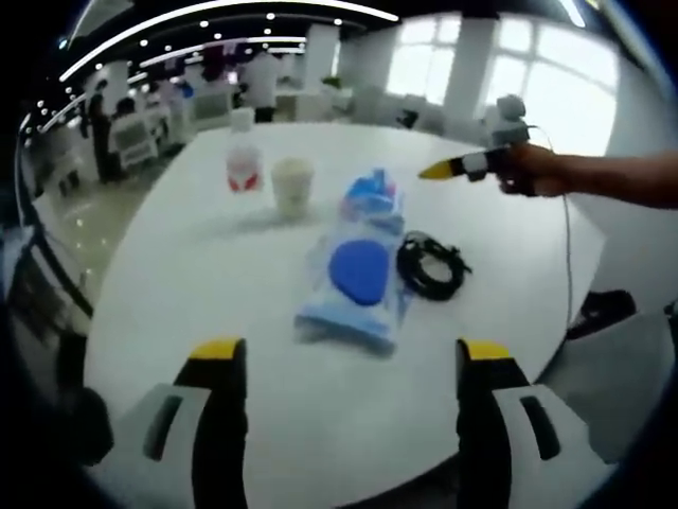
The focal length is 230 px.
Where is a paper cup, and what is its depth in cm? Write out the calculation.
Position in the image: (291, 187)
Edges: (272, 182), (310, 190)
Apparent size = √((310 − 272)² + (190 − 182)²) = 39 px
Actual size ≈ 5.9 cm
Depth = focal length × actual size / apparent size = 230 × 5.9 / 39 = 34.8 cm
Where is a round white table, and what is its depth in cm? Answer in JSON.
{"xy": [192, 265], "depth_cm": 25.3}
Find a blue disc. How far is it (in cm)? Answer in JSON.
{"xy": [358, 274], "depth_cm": 27.4}
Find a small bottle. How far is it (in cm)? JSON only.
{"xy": [243, 167], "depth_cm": 26.4}
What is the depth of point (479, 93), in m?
1.983
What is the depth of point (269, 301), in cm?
23.9
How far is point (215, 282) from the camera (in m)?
0.243
